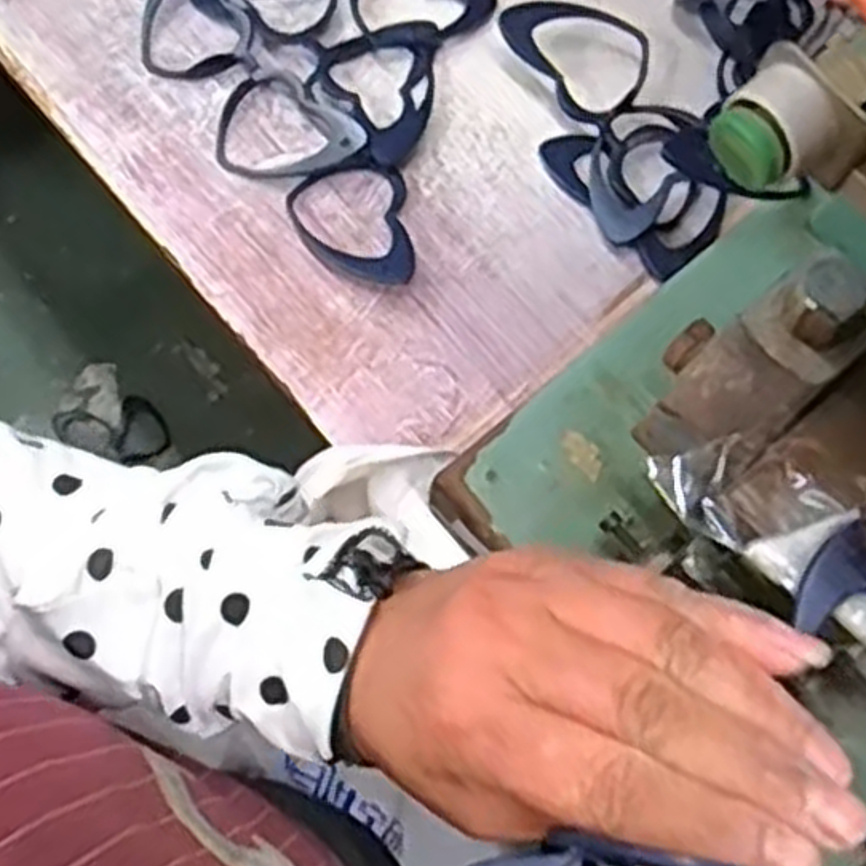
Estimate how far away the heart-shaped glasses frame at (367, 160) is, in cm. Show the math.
Endpoints: (399, 23), (367, 284)
True size: about 12.7 cm
Size in the image = sqrt((399 - 367)^2 + (284 - 23)^2) = 263 px
Focal length: about 1120 px
Distance from the camera = focal length * true size / size in the image = 1120 * 12.7 / 263 = 54.1 cm
